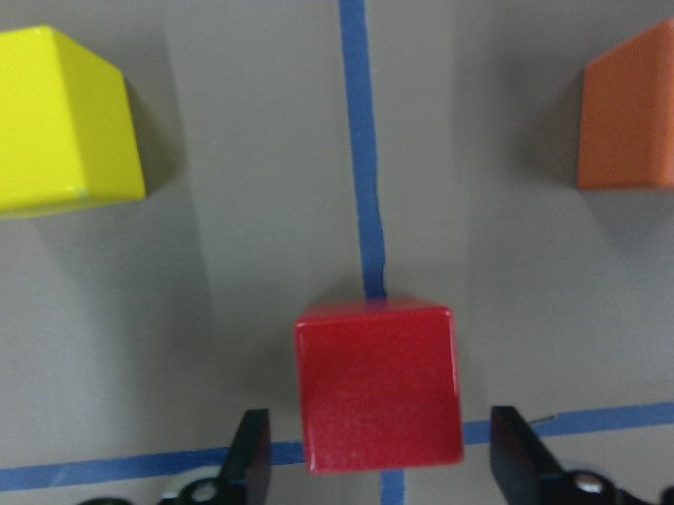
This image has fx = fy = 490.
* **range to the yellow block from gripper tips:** 12.8 cm.
